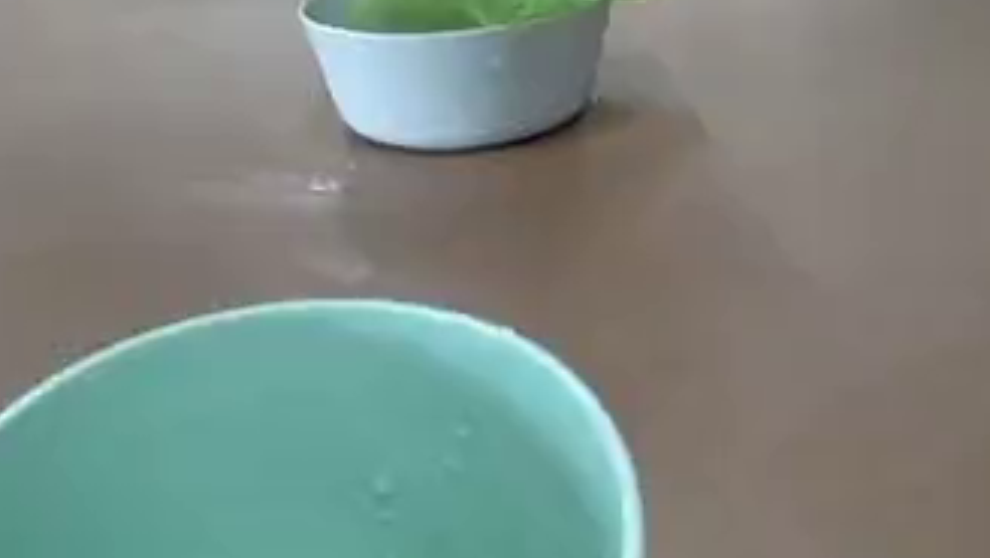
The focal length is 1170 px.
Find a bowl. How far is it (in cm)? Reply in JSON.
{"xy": [460, 85], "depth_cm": 39.9}
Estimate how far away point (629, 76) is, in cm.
47.6
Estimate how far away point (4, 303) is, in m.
0.35
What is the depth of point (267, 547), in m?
0.15
